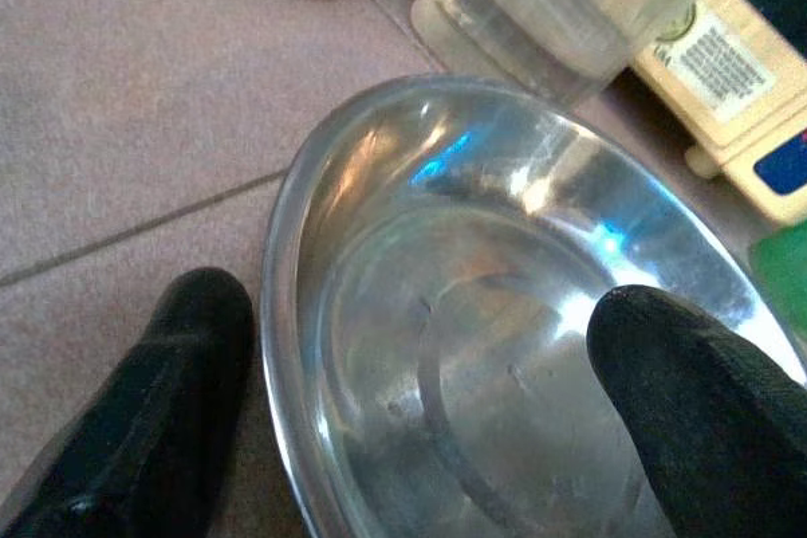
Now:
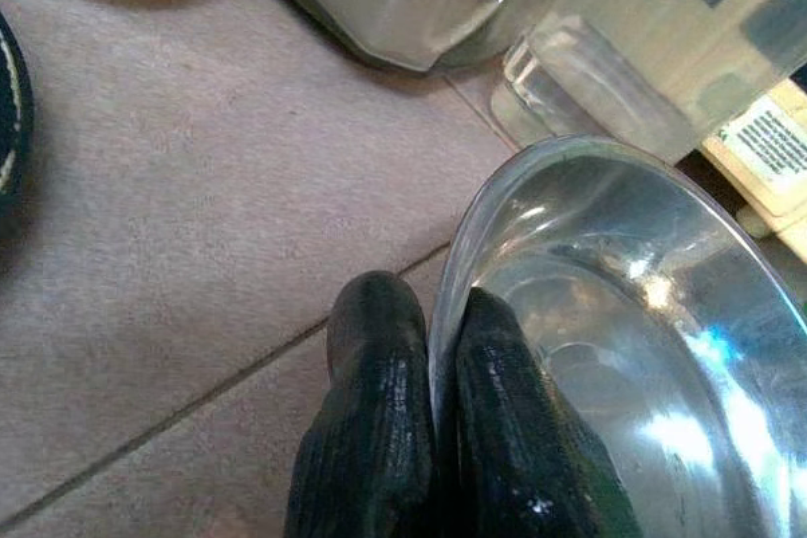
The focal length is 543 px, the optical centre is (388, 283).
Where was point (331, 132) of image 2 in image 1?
[207, 22]
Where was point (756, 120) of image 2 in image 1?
[700, 39]
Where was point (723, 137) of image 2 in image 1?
[666, 61]
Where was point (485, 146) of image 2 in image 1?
[402, 62]
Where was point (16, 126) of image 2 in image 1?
out of view
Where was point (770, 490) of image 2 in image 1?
hidden
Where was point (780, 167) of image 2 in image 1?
[725, 91]
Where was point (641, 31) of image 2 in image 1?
out of view
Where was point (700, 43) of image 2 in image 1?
out of view
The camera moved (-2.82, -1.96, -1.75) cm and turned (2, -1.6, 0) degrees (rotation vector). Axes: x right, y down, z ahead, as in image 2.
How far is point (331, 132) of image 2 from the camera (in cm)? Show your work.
In image 1: (207, 22)
Lens distortion: small
Corrected for the turn = (207, 22) rotated by (-2, 1.6, 0) degrees = (226, 47)
Disparity in x = 226 - 331 = -105 px
Pixels from centre = 226 - 388 = -162 px
Depth = (focal length * move right - pixels from centre * move ahead) / disparity = (543 * (-2.82) - (-162) * (-1.75)) / (-105) = (-1531.26 - 283.5) / (-105) = -1814.76 / (-105) = 17.3 cm
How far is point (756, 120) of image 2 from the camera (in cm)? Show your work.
In image 1: (700, 39)
Lens distortion: small
Corrected for the turn = (700, 39) rotated by (-2, 1.6, 0) degrees = (716, 58)
Disparity in y = 58 - 120 = -62 px
Pixels from centre = 58 - 283 = -225 px
Depth = (focal length * move down - pixels from centre * move ahead) / disparity = (543 * (-1.96) - (-225) * (-1.75)) / (-62) = (-1064.28 - 393.75) / (-62) = -1458.03 / (-62) = 23.5 cm
